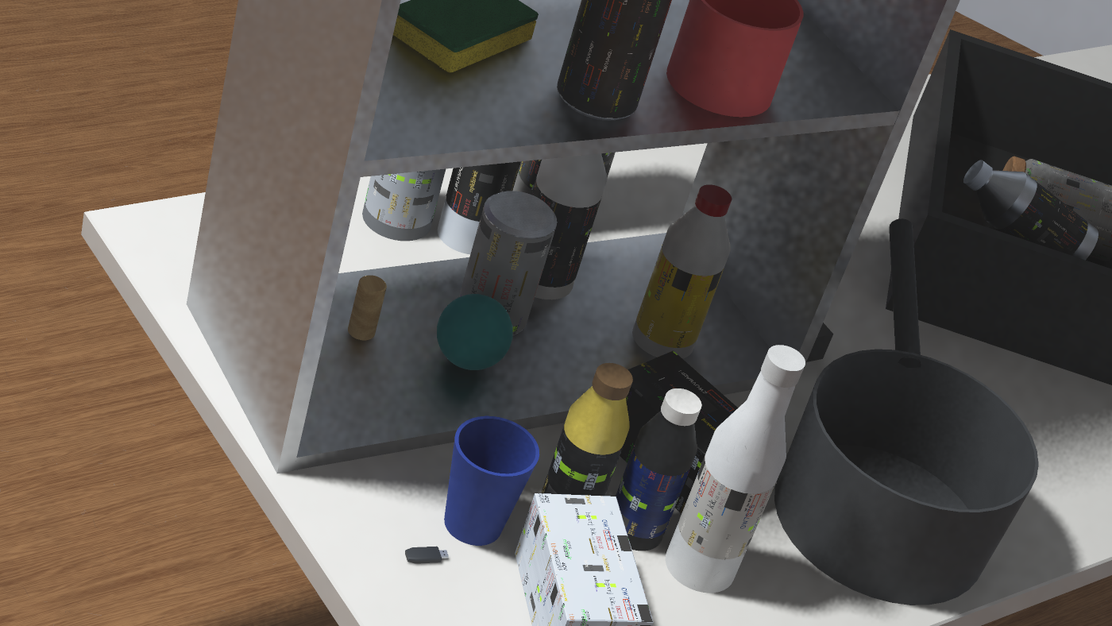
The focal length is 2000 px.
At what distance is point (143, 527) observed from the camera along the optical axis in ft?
7.972

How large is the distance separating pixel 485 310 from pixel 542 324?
12.3cm

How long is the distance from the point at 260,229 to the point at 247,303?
75 mm

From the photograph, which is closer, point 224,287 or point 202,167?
point 224,287

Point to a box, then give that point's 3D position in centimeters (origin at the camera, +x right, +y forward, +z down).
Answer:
[579,564], at (1.8, 152.6, 19.2)

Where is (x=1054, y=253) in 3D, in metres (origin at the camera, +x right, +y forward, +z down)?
(0.485, 1.947, -0.058)

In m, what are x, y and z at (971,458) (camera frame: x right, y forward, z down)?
(0.371, 1.786, 0.130)

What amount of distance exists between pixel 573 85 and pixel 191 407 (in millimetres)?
1208

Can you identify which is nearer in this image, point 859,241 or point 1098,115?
point 859,241

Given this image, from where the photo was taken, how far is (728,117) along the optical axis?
1.615 metres

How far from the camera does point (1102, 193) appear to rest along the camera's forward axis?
2.140m

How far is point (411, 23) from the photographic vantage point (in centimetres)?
156.5

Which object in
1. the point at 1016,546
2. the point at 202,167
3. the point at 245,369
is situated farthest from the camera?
the point at 202,167

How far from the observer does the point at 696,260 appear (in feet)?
5.806

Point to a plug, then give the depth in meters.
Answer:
(426,554), 1.584 meters

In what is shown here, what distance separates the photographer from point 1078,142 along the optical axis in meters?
2.294

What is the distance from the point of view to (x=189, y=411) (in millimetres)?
2607

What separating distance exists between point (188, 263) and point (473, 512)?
398 mm

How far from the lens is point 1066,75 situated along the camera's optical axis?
225.0cm
